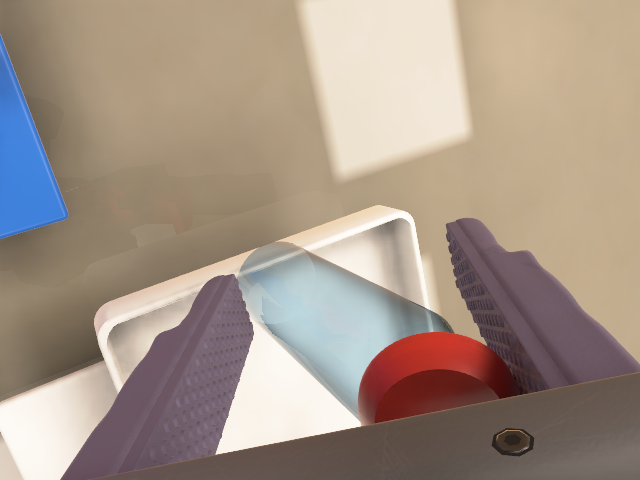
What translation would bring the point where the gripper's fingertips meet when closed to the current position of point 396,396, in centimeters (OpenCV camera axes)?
(0.7, 1.8, -7.5)

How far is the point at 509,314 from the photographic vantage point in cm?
11.3

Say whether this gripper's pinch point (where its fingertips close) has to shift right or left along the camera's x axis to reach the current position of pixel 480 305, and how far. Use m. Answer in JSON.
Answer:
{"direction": "right", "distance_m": 0.032}

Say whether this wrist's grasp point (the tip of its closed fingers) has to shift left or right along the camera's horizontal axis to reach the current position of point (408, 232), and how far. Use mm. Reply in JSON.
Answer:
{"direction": "right", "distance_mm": 29}

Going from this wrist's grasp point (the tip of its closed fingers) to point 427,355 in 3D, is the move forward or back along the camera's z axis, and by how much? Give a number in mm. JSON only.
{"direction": "back", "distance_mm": 77}

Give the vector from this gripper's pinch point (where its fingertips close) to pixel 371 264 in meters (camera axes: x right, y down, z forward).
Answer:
(0.014, -0.003, 0.059)

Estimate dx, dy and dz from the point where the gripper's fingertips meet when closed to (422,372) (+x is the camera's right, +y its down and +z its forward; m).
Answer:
(0.011, 0.012, -0.078)

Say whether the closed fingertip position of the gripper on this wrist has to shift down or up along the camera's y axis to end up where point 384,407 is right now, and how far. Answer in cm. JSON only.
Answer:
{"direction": "down", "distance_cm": 2.0}

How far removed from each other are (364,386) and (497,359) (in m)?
0.028

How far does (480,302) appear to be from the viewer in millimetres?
137

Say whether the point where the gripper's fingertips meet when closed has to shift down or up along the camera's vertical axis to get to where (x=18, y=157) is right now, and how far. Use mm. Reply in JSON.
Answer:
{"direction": "up", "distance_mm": 42}

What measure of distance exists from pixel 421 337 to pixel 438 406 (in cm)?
1.4

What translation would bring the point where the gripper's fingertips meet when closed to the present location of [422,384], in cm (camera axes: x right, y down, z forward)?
(1.2, 1.5, -7.7)

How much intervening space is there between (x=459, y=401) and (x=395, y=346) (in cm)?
1.6

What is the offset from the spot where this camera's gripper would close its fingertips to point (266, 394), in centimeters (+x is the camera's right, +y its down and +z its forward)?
(-3.2, 5.2, 4.7)

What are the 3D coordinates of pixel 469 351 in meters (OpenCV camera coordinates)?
(0.030, 0.022, 0.109)

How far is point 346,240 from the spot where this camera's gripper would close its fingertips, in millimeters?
52

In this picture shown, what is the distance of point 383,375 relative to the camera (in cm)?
11.1

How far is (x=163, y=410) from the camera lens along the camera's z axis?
11.3cm

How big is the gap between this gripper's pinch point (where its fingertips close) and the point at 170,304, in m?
0.070
